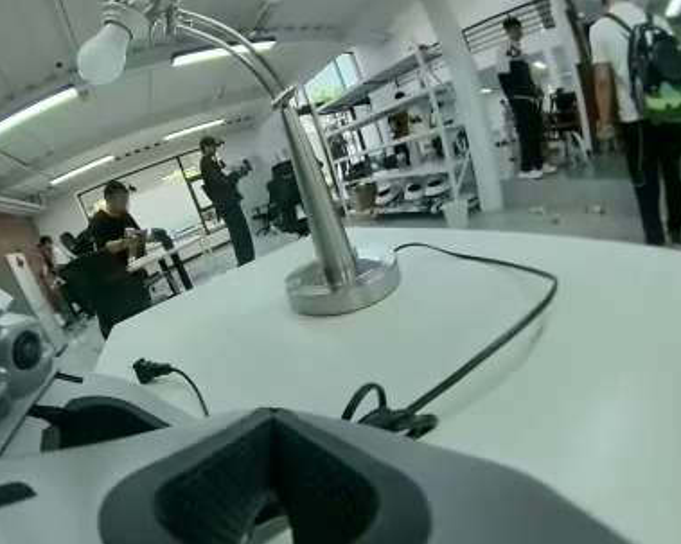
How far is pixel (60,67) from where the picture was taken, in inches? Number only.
53.7
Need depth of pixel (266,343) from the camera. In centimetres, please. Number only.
27.7
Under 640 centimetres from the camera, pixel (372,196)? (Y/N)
Y
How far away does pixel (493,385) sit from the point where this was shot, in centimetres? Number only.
16.4
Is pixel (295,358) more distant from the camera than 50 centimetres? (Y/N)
N
